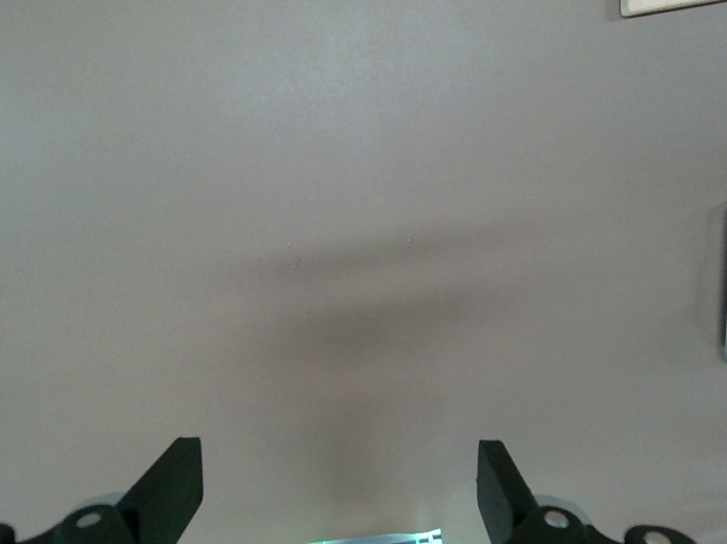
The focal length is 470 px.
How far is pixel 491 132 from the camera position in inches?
19.28

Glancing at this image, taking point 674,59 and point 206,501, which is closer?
point 674,59

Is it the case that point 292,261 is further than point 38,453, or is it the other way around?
point 38,453

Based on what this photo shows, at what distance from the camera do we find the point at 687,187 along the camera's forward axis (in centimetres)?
50.2

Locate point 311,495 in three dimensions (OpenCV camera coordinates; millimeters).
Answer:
(-69, 296, 619)

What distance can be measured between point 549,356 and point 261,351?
1.134 ft

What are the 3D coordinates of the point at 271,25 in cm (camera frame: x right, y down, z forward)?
(-9.1, -24.4, 46.5)

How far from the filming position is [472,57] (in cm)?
47.0

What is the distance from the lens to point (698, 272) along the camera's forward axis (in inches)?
20.80

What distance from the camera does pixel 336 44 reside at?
1.536 feet

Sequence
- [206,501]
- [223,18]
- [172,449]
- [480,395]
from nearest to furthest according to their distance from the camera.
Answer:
[172,449]
[223,18]
[480,395]
[206,501]

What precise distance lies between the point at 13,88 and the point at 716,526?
39.63 inches

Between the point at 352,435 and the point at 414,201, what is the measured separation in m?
0.30

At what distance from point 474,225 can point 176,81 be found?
13.69 inches

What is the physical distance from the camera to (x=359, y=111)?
486 mm

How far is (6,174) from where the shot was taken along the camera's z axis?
508mm

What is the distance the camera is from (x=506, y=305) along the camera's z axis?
1.779ft

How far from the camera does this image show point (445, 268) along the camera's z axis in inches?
20.90

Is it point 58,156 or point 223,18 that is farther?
point 58,156

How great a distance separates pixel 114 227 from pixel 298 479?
15.12 inches

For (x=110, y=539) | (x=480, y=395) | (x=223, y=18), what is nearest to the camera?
(x=110, y=539)

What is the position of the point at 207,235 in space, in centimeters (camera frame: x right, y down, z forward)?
(-17.3, -4.1, 52.4)

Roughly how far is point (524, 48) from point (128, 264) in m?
0.48
